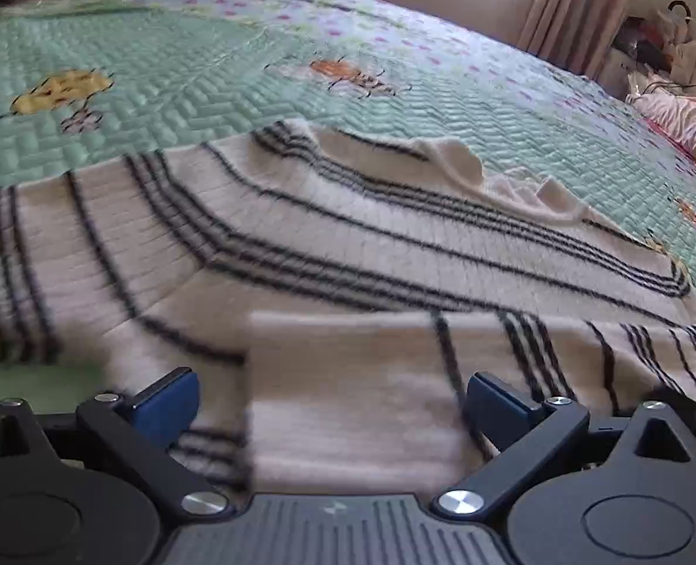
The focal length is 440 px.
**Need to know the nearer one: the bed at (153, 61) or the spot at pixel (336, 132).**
the spot at pixel (336, 132)

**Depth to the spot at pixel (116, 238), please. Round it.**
17 centimetres

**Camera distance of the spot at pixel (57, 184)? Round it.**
19 centimetres

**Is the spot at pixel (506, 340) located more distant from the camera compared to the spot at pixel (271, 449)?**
yes

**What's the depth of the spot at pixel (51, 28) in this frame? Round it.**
38 centimetres

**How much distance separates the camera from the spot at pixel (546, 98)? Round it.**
74 centimetres

